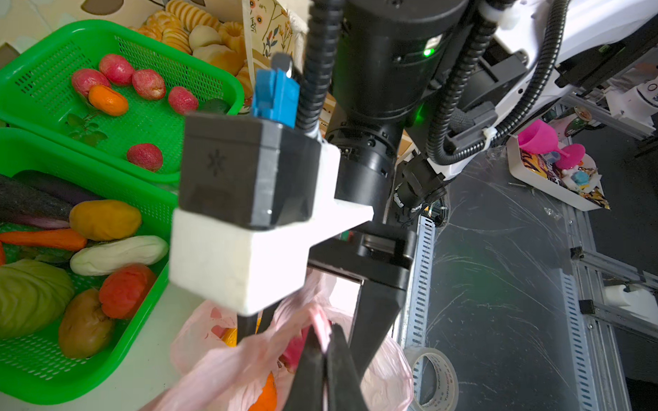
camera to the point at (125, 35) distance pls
Approx. 487 mm

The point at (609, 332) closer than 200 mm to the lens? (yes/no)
No

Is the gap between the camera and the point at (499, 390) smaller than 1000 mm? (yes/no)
Yes

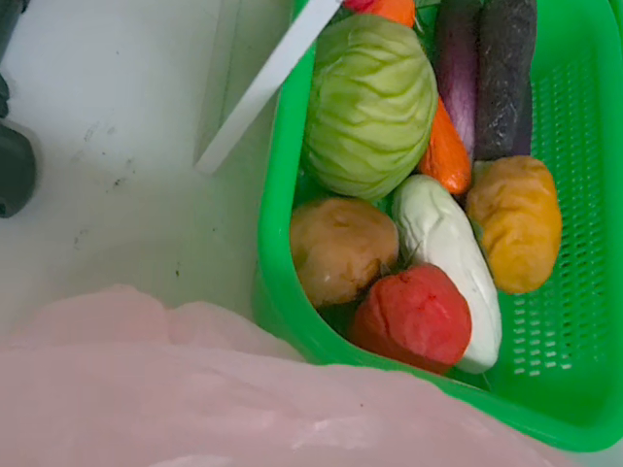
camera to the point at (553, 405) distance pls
Approx. 403 mm

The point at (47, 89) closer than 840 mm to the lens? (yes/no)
Yes

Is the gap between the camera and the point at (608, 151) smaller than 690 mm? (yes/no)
Yes

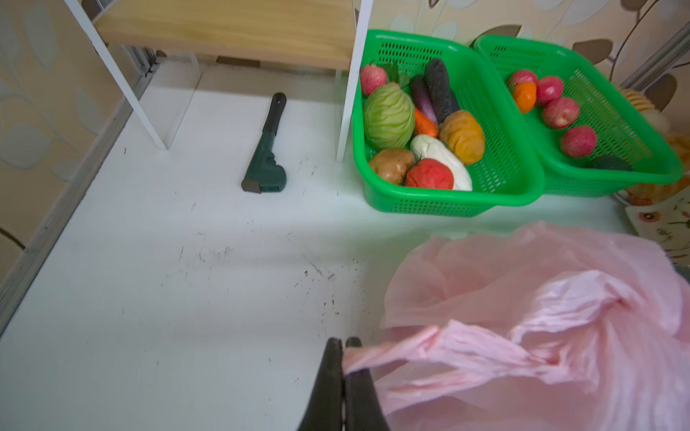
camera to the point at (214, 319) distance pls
Approx. 280 mm

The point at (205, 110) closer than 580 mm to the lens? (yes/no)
Yes

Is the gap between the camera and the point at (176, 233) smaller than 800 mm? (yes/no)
Yes

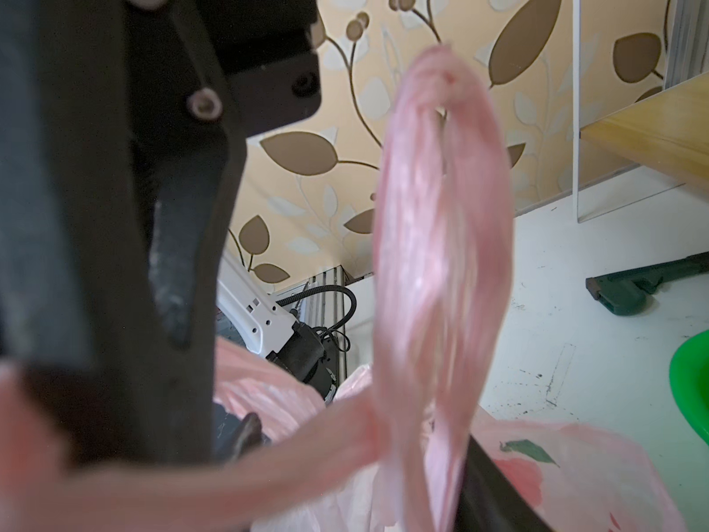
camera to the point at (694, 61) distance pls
Approx. 520 mm

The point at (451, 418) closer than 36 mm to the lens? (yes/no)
No

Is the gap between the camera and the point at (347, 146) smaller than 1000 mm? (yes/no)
Yes

